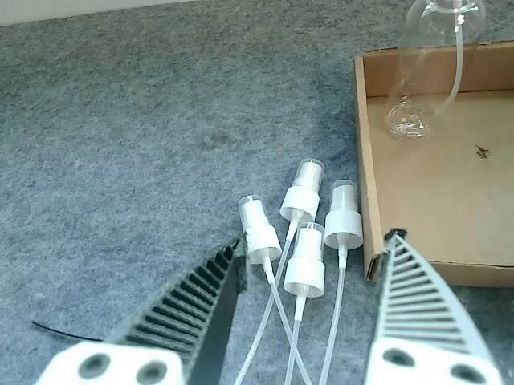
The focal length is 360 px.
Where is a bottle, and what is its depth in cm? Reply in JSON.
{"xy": [422, 92], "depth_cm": 24.2}
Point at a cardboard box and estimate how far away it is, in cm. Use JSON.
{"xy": [442, 188], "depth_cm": 23.6}
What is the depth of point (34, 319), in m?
0.234
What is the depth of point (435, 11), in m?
0.186
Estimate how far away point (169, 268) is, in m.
0.238
